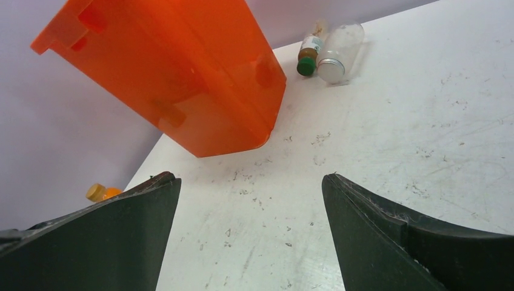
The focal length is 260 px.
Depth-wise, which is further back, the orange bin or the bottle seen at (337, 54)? the bottle
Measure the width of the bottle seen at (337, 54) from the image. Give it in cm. about 6.6 centimetres
